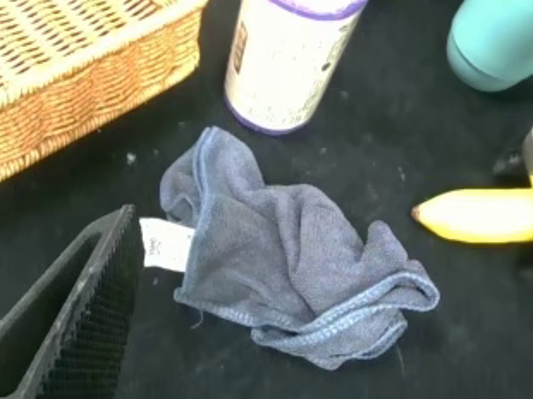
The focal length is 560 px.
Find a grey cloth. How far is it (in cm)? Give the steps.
Pixel: (287, 263)
Edges: (161, 192), (403, 333)
Size in pixels = √((403 − 161)² + (333 − 192)²) = 280 px
Physical size ≈ 15.6 cm
Depth = focal length × physical size ÷ size in pixels = 560 × 15.6 ÷ 280 = 31.2 cm
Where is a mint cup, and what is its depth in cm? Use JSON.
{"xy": [518, 6], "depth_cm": 35.5}
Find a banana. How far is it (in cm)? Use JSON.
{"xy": [485, 217], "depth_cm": 35.2}
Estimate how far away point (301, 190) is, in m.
0.311
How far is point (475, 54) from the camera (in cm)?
40.0
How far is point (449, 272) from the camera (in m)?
0.358
